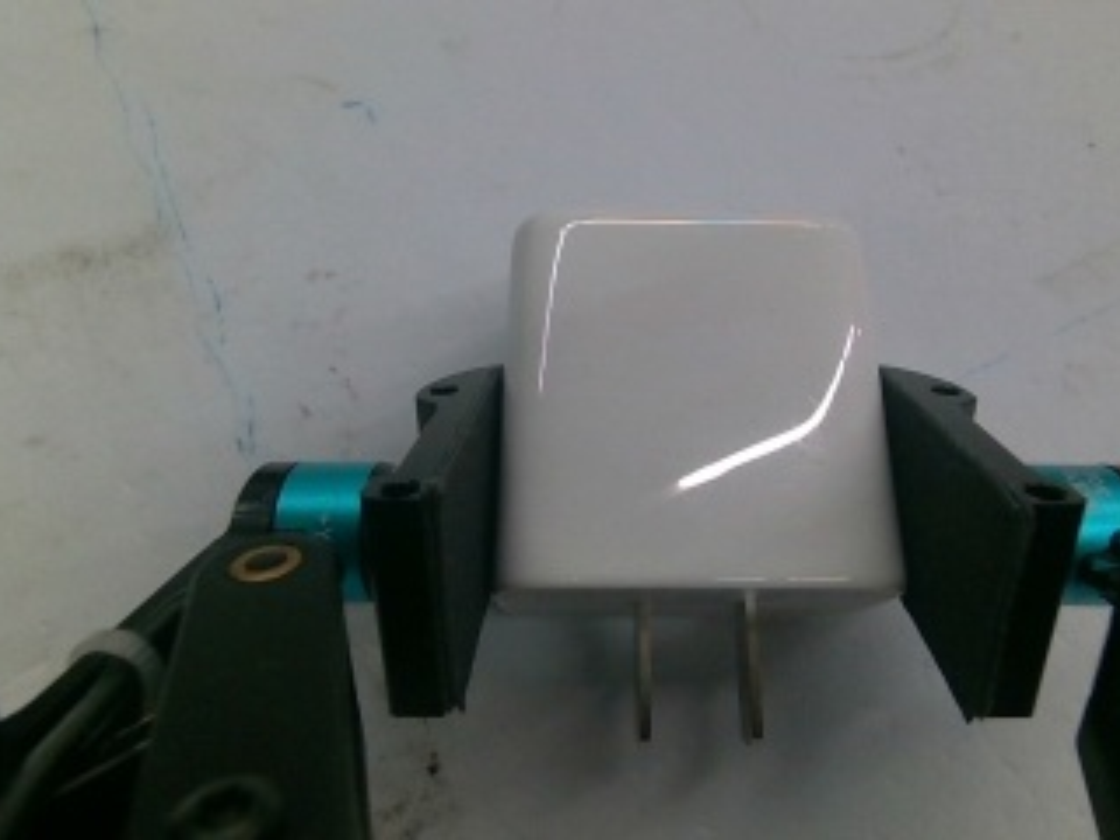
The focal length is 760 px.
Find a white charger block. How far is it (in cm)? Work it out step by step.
Pixel: (698, 474)
Endpoints: (505, 414), (883, 414)
Size in the image = 883 - 505 = 378 px
True size ≈ 4.2 cm
Depth = focal length × true size / size in the image = 760 × 4.2 / 378 = 8.4 cm
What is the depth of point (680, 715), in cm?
10.2
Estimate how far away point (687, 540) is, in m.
0.076
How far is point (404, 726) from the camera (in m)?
0.100
